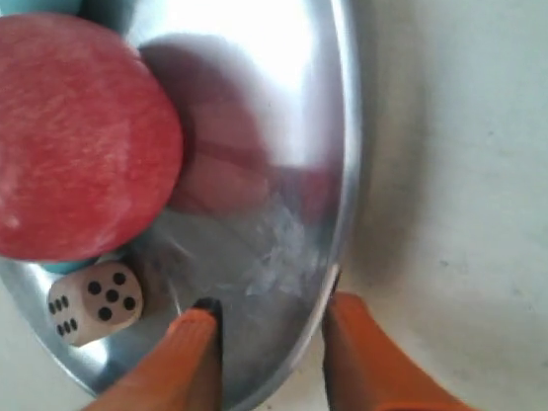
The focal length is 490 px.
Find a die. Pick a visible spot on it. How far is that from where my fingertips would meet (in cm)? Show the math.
Where the fingertips would meet: at (275, 334), depth ~ 12.0 cm
Die: at (96, 301), depth ~ 19.2 cm
Ahead = object depth - fingertip depth = 19.2 - 12.0 = 7.2 cm
Right of the fingertips ~ -7.1 cm
Down from the fingertips ~ 0.6 cm
Distance = sqrt(ahead**2 + right**2 + down**2) = sqrt(7.2**2 + (-7.1)**2 + 0.6**2) = 10.1 cm
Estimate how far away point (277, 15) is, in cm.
13.5
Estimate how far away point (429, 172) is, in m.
0.12
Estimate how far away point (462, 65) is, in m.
0.11
